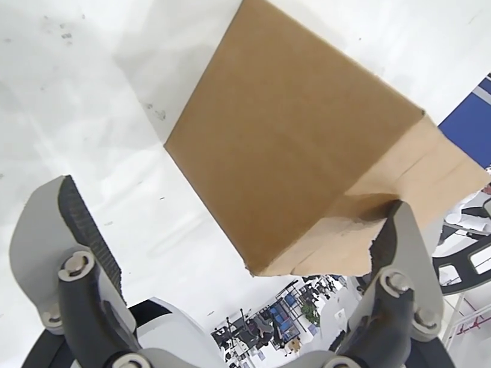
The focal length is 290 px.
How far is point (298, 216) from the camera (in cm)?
9.9
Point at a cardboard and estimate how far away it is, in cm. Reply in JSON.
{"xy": [293, 144], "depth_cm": 10.0}
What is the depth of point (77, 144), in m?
0.116
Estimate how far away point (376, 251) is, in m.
0.100
